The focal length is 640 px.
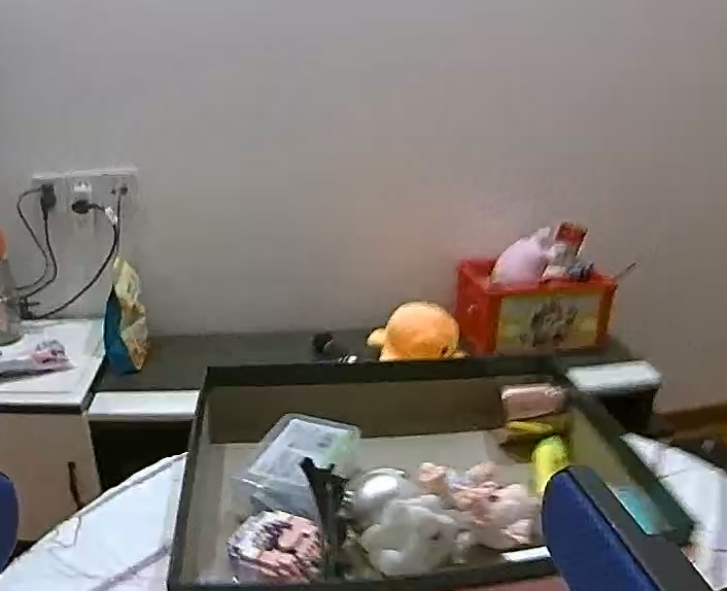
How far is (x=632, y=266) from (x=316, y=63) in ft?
3.153

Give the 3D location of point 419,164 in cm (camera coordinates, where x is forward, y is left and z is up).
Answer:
(140.5, -12.9, 29.3)

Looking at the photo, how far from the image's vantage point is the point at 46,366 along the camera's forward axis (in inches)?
43.84

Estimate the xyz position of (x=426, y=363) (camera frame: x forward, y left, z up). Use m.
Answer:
(0.490, -0.050, -0.053)

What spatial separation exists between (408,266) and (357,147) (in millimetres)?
299

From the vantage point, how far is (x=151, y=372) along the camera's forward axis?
4.049 feet

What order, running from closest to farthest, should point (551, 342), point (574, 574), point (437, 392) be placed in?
point (574, 574) < point (437, 392) < point (551, 342)

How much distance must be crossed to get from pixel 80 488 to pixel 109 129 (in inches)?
29.80

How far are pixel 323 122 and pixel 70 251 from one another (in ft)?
2.082

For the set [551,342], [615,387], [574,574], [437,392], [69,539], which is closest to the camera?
[574,574]

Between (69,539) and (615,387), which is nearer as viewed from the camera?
(69,539)

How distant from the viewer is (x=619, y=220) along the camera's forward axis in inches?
60.57

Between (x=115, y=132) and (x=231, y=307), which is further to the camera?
(x=231, y=307)

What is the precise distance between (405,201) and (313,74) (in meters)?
0.348

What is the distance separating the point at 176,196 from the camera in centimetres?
133.2

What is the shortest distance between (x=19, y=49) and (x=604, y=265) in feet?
4.926

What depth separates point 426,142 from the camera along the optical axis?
139.2 centimetres

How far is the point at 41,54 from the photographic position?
1176 mm

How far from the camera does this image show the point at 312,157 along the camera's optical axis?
1358 millimetres

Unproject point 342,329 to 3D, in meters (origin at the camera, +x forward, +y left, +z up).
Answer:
(1.489, 0.049, -0.081)

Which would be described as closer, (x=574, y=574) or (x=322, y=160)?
(x=574, y=574)

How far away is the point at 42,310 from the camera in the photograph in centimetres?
134.0

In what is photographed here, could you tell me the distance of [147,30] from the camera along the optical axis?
120.6cm
